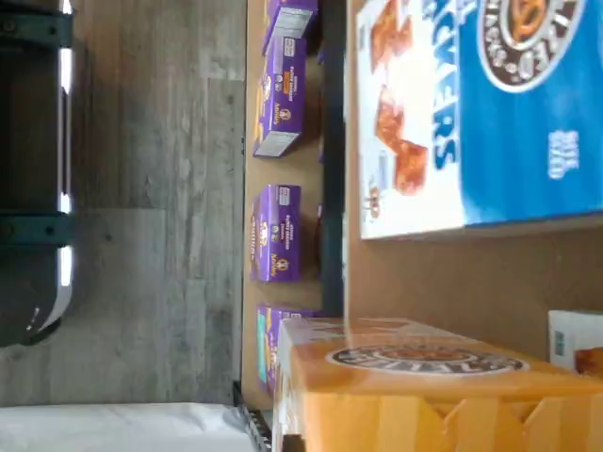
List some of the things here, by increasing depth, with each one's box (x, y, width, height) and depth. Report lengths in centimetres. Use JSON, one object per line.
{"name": "blue pretzel box", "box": [357, 0, 246, 238], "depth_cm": 21.0}
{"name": "small white box", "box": [549, 311, 54, 67], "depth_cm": 34.8}
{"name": "purple snack box", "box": [251, 185, 50, 97], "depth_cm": 79.3}
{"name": "purple snack box", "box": [253, 37, 53, 120], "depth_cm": 80.9}
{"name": "purple snack box", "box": [257, 305, 64, 89], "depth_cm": 86.9}

